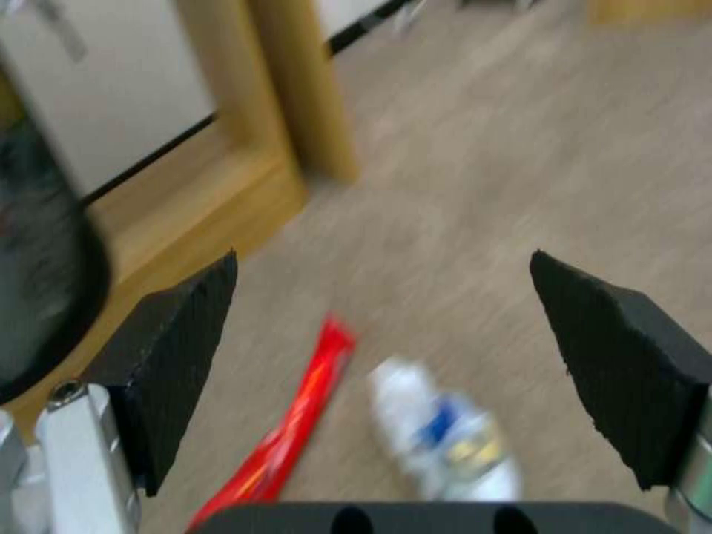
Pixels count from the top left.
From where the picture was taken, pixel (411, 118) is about 831 millimeters away.
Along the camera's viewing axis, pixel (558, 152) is 591 millimeters out.
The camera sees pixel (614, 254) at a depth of 439 millimeters.
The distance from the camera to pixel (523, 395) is 373 millimeters.
